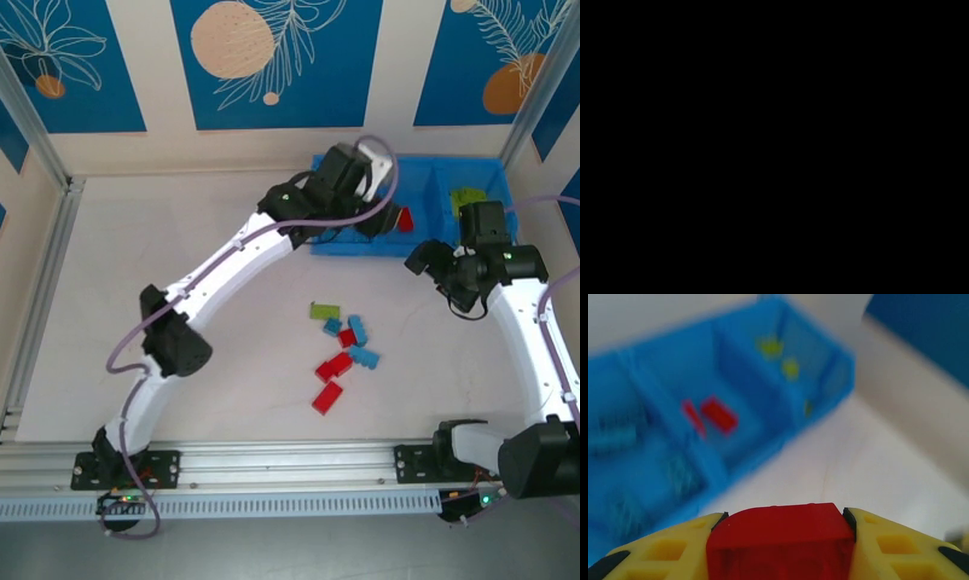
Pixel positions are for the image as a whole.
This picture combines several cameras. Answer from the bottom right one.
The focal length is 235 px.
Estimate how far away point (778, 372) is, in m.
0.350
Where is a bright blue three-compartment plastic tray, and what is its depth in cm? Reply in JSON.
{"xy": [823, 365], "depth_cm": 46.1}
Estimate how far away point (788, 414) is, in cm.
36.1
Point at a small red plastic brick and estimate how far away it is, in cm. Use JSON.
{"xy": [779, 547], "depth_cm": 6.8}
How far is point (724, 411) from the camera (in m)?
0.402
